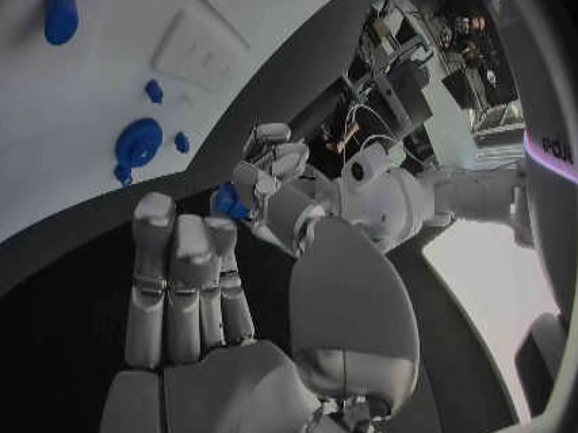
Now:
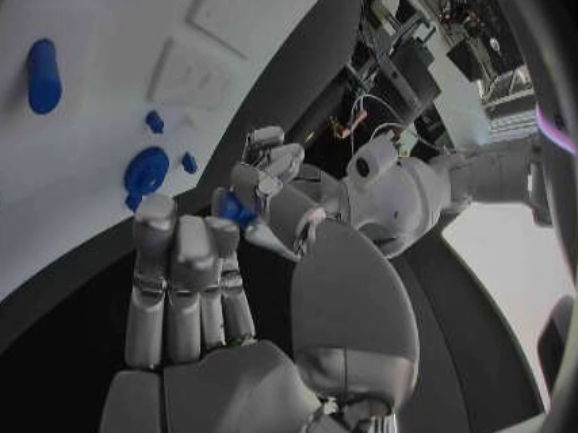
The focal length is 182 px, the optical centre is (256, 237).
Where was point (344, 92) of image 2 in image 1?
[338, 102]
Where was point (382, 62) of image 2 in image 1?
[378, 79]
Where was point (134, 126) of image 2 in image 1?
[133, 92]
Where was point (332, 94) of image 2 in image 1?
[326, 102]
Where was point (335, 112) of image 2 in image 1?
[327, 121]
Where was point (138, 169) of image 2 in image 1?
[131, 139]
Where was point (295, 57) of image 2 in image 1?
[296, 57]
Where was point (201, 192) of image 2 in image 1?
[191, 176]
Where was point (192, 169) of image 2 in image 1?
[184, 149]
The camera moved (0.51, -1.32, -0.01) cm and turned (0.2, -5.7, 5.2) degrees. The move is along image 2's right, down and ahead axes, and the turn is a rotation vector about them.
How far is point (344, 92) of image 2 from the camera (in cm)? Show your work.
In image 1: (338, 102)
Lens distortion: too large to triangulate
Estimated depth ~ 130.6 cm
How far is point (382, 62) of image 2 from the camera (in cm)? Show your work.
In image 1: (378, 79)
Lens distortion: too large to triangulate
Estimated depth ~ 79.6 cm
